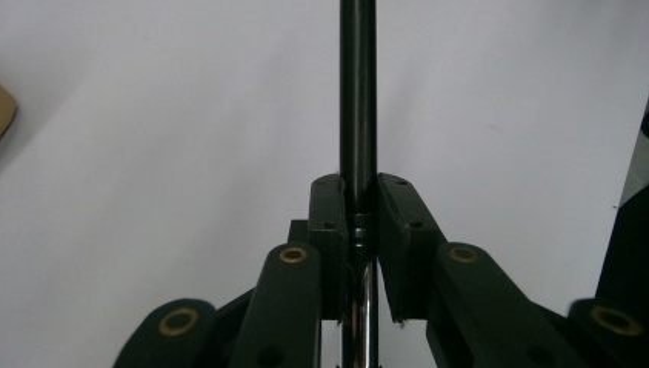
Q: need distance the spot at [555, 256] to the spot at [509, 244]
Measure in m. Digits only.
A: 0.023
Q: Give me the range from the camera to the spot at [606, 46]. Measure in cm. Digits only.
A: 20.2
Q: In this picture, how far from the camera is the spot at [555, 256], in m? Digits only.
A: 0.164
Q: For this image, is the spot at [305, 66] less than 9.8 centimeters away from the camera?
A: No
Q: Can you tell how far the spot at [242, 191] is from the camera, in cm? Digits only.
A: 17.3
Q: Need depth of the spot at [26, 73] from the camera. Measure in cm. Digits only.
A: 19.6
